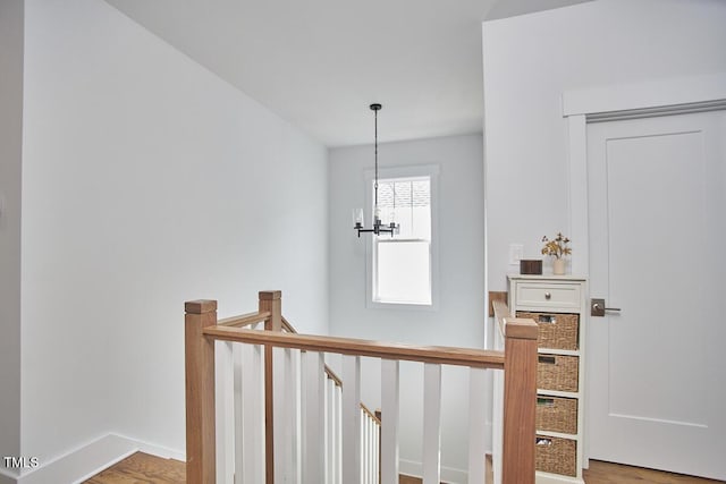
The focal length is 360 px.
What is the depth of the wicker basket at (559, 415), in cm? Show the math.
Edges: (535, 415), (577, 415)
Real size ≈ 20.4 cm
Size in the image = 577 - 535 = 42 px
Distance from the camera = focal length · real size / size in the image = 360 · 20.4 / 42 = 174.9 cm
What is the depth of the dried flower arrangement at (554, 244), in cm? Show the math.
Edges: (541, 249), (571, 249)
Real size ≈ 16.8 cm
Size in the image = 571 - 541 = 30 px
Distance from the camera = focal length · real size / size in the image = 360 · 16.8 / 30 = 201.6 cm
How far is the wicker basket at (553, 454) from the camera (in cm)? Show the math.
Edges: (535, 456), (577, 456)
Real size ≈ 20.1 cm
Size in the image = 577 - 535 = 42 px
Distance from the camera = focal length · real size / size in the image = 360 · 20.1 / 42 = 172.3 cm
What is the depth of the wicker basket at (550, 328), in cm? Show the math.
Edges: (516, 316), (580, 319)
Real size ≈ 31.6 cm
Size in the image = √((580 - 516)² + (319 - 316)²) = 64 px
Distance from the camera = focal length · real size / size in the image = 360 · 31.6 / 64 = 177.8 cm
